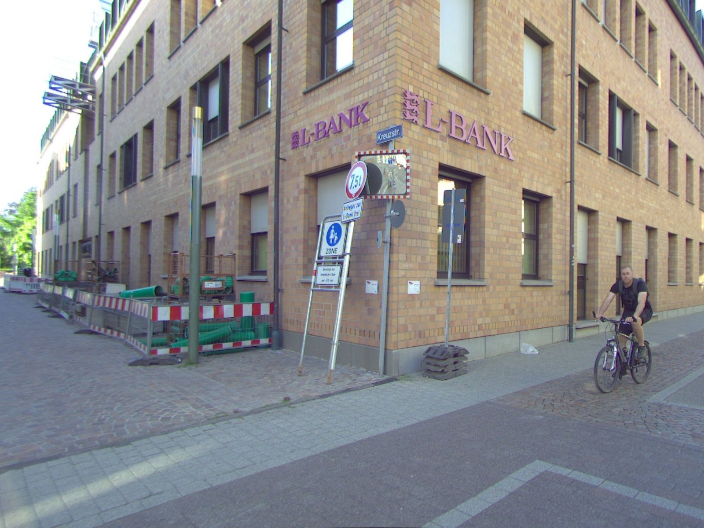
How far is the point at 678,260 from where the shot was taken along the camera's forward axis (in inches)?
736

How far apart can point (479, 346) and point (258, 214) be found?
6.17m

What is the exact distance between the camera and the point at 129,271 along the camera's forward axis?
19.0 metres

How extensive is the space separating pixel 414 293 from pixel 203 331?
423 cm

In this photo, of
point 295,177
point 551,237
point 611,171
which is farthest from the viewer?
point 611,171

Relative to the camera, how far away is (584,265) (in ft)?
41.7

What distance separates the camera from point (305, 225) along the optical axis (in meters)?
9.02

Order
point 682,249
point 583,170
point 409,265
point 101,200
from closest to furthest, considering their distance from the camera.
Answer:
1. point 409,265
2. point 583,170
3. point 682,249
4. point 101,200

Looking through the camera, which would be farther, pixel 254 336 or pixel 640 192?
pixel 640 192

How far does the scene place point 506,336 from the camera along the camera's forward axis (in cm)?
923

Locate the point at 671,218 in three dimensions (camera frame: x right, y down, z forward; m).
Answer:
(13.93, -1.88, 18.03)

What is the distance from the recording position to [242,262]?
11382 millimetres

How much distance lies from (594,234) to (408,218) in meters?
8.23

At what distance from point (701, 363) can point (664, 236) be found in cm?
1197

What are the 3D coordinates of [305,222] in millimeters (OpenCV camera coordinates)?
(-947, -815, 9030)

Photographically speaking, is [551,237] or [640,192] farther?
[640,192]

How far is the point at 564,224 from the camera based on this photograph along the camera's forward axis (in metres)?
11.1

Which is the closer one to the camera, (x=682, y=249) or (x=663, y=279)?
(x=663, y=279)

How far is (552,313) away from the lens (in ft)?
34.8

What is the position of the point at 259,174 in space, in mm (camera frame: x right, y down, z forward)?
(-2160, -2025, 10395)

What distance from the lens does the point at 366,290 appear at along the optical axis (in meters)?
7.36

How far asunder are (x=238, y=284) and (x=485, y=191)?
636cm

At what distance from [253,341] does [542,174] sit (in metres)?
7.68
